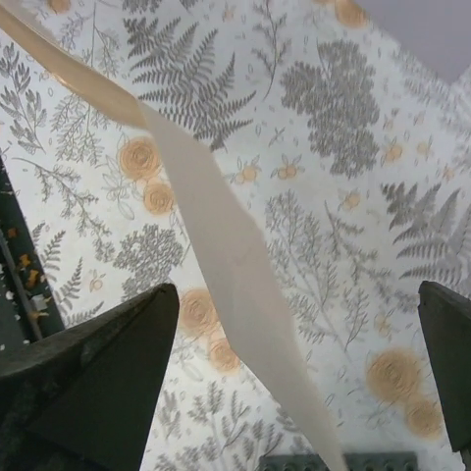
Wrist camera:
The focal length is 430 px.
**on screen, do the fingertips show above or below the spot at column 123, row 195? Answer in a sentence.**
The fingertips appear below the spot at column 123, row 195 in the photo.

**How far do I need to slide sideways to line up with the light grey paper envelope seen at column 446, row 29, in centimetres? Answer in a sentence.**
In the left-right direction, the light grey paper envelope seen at column 446, row 29 is displaced from the claw by 14.0 centimetres to the right.

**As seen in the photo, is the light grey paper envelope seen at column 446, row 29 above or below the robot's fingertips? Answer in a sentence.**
The light grey paper envelope seen at column 446, row 29 appears above the robot's fingertips in the photo.

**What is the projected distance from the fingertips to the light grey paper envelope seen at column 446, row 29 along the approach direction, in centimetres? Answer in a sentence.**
The light grey paper envelope seen at column 446, row 29 lies ahead of the gripper tips, along the gripper axis, by 32.7 centimetres.

